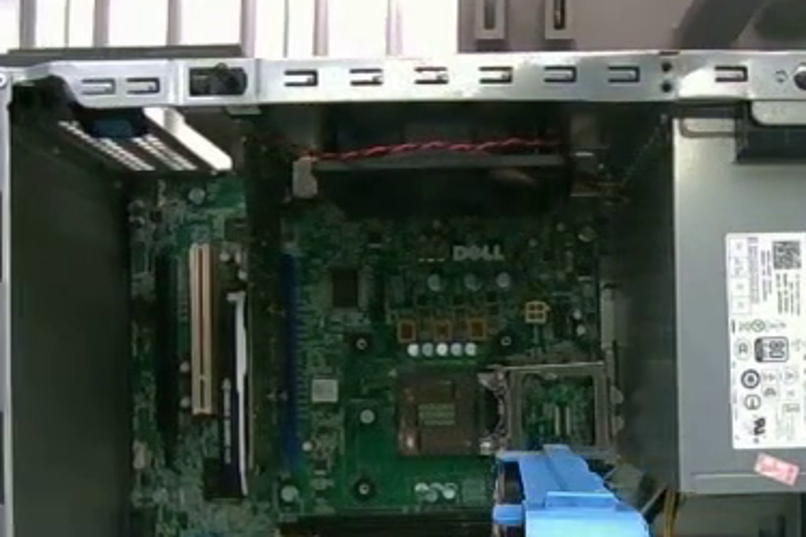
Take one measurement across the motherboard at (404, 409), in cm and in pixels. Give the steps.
True span: about 24.4 cm
Edge pixels: (134, 409), (610, 409)
Apparent span = 610 - 134 = 476 px
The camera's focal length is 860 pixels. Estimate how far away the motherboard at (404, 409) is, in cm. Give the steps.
Depth = focal length * true span / apparent span = 860 * 24.4 / 476 = 44.1 cm
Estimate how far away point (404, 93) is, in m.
0.290
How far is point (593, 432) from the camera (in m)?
0.444
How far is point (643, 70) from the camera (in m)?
0.295
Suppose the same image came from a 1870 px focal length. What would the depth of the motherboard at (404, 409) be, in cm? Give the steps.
Depth = focal length * true span / apparent span = 1870 * 24.4 / 476 = 95.9 cm
